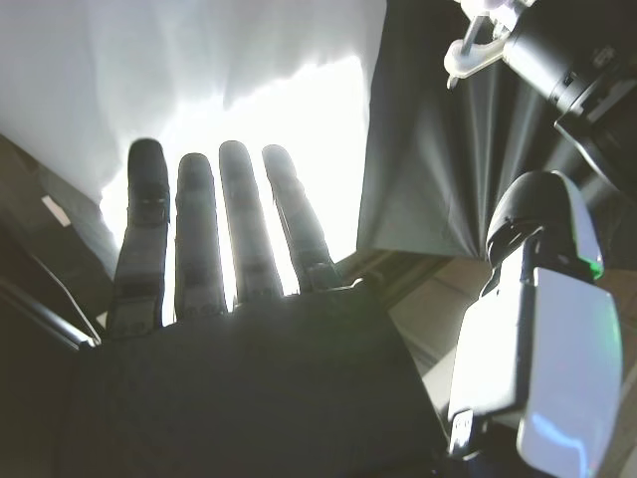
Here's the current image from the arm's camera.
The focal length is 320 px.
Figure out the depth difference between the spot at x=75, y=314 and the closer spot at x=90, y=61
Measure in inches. roughly 2.8 inches
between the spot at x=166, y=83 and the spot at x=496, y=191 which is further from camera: the spot at x=496, y=191
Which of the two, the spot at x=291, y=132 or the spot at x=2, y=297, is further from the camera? the spot at x=291, y=132
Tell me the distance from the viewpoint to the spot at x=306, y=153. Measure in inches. roughly 20.1 inches
